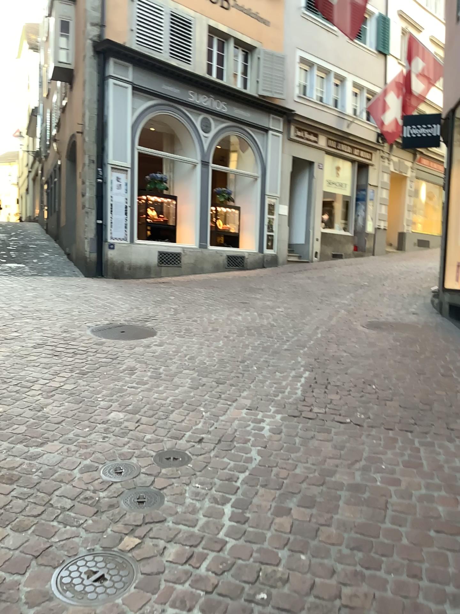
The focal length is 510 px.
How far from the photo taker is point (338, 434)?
119 inches

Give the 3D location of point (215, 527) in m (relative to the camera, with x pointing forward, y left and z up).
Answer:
(2.12, 0.06, -0.94)

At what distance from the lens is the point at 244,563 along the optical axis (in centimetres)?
190

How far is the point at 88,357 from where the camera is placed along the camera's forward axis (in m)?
4.35

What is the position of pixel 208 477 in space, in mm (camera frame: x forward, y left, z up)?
(2527, 102, -876)

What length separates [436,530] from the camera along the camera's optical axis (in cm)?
210

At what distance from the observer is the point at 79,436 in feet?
9.49

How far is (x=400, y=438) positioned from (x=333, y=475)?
2.06 feet

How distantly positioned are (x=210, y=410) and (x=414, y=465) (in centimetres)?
134

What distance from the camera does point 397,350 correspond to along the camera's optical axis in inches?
195

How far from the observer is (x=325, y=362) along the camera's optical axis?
15.1 feet

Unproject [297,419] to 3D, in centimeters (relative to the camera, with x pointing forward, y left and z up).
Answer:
(327, -44, -76)

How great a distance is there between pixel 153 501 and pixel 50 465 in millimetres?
614

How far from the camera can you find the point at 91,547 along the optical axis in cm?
199

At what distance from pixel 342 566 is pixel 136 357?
2905 millimetres

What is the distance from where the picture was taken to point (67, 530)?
208 cm

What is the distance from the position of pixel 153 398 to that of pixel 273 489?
1.38 metres
